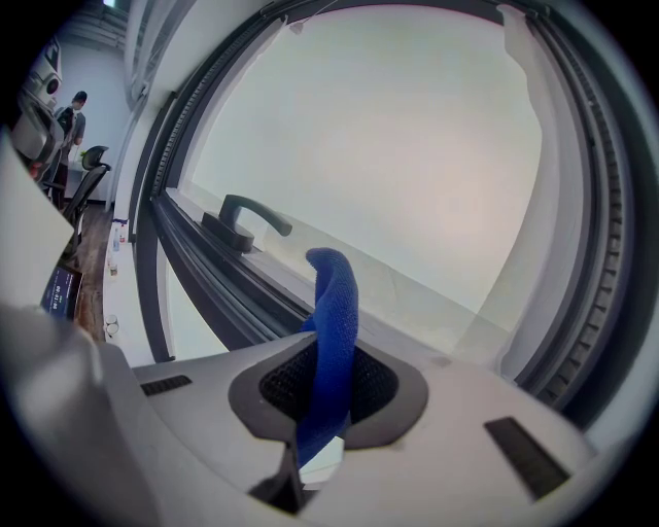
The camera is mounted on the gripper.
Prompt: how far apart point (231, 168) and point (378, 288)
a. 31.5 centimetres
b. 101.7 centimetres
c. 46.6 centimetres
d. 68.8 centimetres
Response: a. 31.5 centimetres

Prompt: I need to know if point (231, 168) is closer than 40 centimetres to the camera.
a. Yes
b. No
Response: a. Yes

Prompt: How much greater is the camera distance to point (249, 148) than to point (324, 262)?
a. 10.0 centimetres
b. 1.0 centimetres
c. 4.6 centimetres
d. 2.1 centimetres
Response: a. 10.0 centimetres

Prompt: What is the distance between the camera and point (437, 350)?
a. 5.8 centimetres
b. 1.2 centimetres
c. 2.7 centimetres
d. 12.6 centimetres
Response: d. 12.6 centimetres

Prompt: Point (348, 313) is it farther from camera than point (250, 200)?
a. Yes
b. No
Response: b. No

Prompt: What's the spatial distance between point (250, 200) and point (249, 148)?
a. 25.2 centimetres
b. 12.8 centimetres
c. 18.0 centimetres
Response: b. 12.8 centimetres

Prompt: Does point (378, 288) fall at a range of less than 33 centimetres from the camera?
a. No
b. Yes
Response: b. Yes

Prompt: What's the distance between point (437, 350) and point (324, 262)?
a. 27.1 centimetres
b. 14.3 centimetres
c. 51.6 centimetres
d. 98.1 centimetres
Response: b. 14.3 centimetres

